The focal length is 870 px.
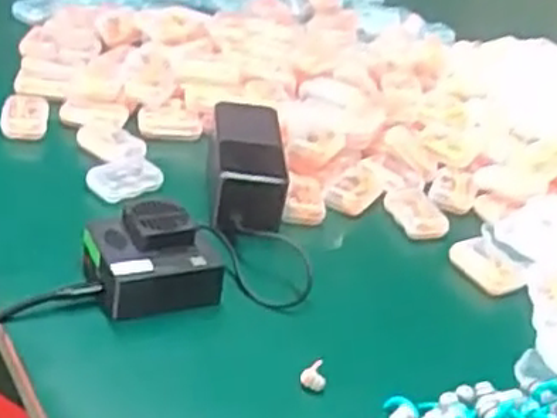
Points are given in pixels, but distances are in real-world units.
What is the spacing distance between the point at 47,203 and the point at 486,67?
45.6cm

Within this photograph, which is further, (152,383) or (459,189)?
(459,189)

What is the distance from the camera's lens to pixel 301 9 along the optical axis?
995 millimetres

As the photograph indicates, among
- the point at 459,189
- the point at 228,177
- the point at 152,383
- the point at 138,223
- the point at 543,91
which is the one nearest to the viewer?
the point at 152,383

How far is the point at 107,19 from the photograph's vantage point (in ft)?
2.960

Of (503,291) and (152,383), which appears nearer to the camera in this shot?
(152,383)

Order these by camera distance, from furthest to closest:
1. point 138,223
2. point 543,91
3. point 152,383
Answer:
point 543,91
point 138,223
point 152,383

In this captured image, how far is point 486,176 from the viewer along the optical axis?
756 mm

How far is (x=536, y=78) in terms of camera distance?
858mm

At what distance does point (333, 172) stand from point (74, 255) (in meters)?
0.245

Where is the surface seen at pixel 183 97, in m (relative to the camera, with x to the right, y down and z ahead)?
(-0.085, -0.099, 0.785)

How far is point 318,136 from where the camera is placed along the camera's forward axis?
0.733 meters

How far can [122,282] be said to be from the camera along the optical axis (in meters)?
0.541

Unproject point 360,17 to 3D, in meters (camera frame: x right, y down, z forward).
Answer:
(0.093, -0.217, 1.025)

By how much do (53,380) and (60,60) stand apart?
0.426m

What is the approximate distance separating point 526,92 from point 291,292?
0.370 metres

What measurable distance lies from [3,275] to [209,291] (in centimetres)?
14.3

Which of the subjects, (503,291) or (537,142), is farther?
(537,142)

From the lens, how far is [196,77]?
0.786m

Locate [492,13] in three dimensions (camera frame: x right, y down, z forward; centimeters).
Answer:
(33.6, -30.6, 142.8)

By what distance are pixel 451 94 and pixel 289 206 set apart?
0.804ft

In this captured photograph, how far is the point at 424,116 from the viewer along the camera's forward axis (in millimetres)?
811

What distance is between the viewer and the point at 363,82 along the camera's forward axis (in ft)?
2.814
